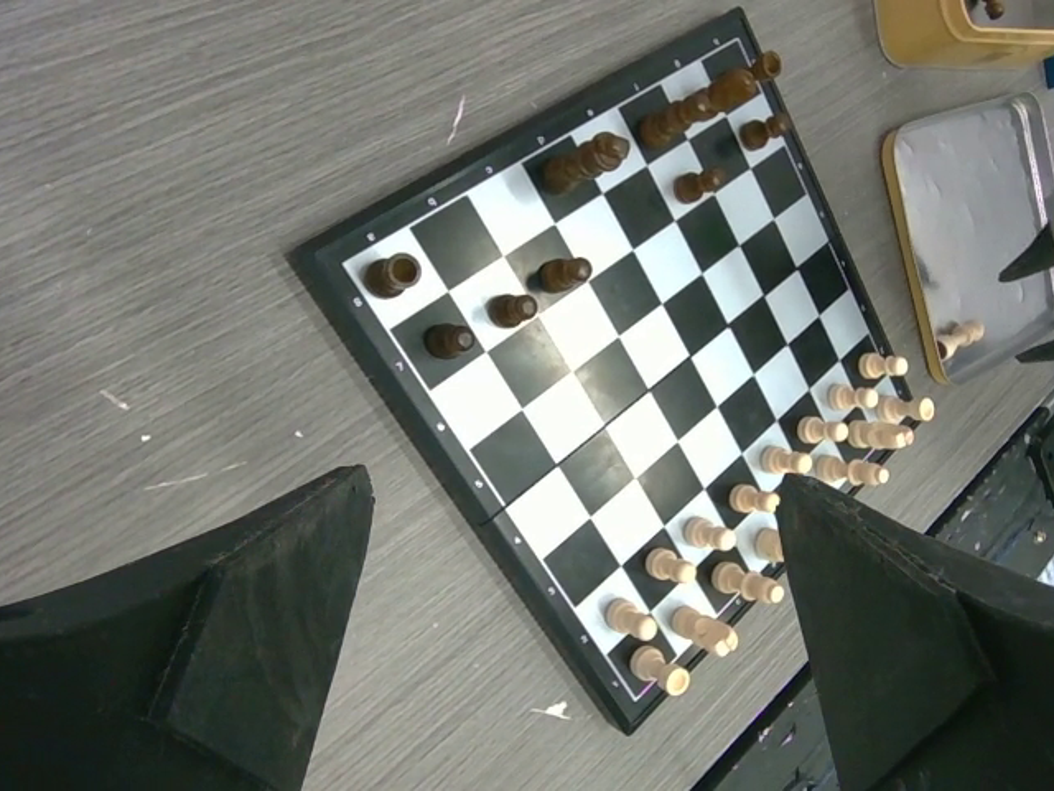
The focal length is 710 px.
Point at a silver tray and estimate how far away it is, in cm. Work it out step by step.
Location: (970, 168)
Edges: (956, 111), (1011, 356)
Apparent size = sqrt((1011 - 956)**2 + (356 - 111)**2) = 251 px
Actual size ~ 18.8 cm
Distance = focal length * actual size / apparent size = 710 * 18.8 / 251 = 53.2 cm
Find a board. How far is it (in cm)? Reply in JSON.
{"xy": [592, 427], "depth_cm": 35.0}
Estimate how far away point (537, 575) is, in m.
0.337
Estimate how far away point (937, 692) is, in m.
0.083
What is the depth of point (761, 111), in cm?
40.1
